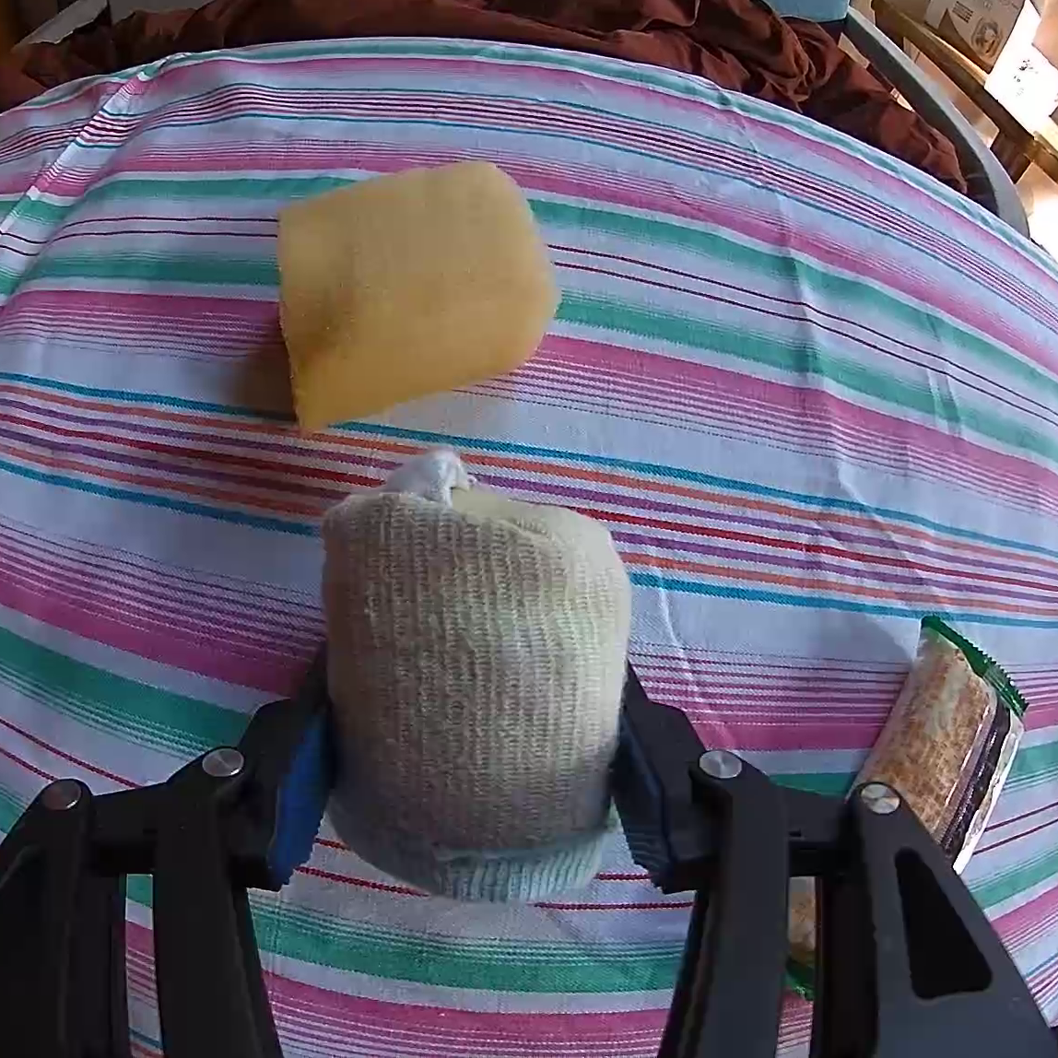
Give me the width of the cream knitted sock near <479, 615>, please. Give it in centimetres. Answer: Approx. 4.9 centimetres.
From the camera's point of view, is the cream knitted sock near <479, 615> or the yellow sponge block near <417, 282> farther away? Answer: The yellow sponge block.
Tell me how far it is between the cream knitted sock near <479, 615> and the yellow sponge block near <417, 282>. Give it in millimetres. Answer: Approx. 79 millimetres.
